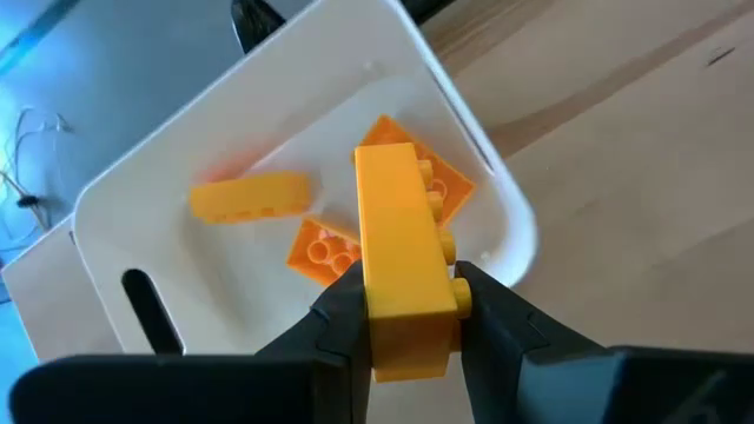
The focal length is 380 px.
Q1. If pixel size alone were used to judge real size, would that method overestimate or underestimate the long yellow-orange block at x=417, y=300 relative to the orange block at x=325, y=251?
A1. overestimate

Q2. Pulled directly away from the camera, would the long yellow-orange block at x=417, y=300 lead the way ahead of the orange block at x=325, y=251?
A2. no

